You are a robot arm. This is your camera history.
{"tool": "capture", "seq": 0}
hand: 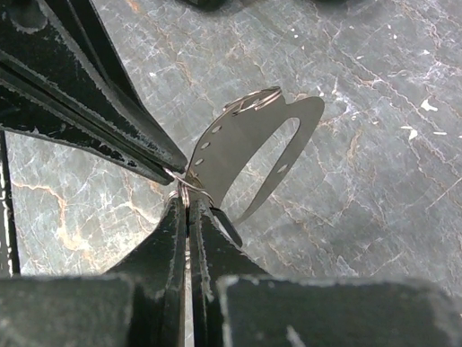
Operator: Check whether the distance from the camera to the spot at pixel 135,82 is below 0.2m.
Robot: no
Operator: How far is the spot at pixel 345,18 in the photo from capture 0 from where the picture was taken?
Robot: about 0.332m
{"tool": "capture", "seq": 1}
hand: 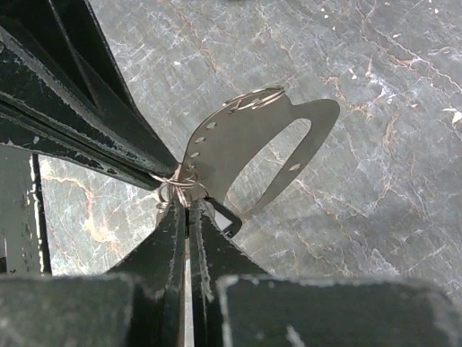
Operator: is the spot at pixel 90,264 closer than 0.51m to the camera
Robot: yes
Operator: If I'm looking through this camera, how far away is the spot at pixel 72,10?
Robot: about 0.140m
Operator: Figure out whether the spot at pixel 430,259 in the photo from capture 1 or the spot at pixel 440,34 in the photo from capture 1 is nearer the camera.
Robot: the spot at pixel 430,259 in the photo from capture 1
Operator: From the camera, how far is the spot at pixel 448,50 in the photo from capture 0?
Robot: about 0.307m
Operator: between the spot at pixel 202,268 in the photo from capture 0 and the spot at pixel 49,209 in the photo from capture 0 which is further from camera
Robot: the spot at pixel 49,209 in the photo from capture 0
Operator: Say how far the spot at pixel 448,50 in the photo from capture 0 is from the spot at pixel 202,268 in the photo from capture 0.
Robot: about 0.304m
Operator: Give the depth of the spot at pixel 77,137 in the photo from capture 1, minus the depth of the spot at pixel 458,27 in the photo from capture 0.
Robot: -0.192m
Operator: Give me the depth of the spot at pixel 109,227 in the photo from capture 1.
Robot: about 0.316m
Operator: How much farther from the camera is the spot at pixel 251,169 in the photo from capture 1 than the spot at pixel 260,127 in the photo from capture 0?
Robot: 0.141m
